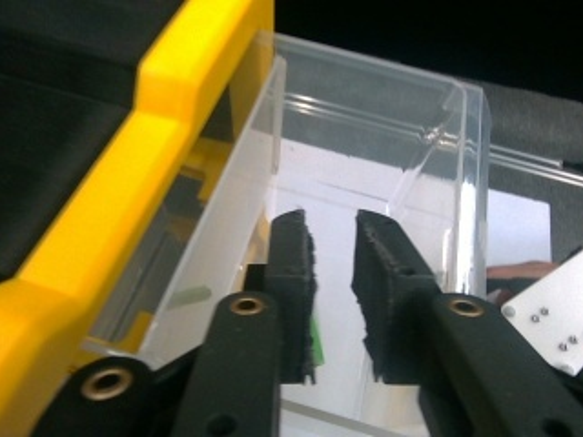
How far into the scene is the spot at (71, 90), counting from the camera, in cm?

Looks like 10.8 centimetres.

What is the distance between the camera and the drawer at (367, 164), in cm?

It's roughly 18.7 centimetres from the lens.

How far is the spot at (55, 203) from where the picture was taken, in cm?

It's about 9.0 centimetres away.

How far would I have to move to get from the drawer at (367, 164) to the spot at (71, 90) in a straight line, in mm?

About 124 millimetres.

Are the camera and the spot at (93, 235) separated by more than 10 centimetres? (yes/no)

No

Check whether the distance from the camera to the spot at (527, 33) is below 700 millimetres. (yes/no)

No

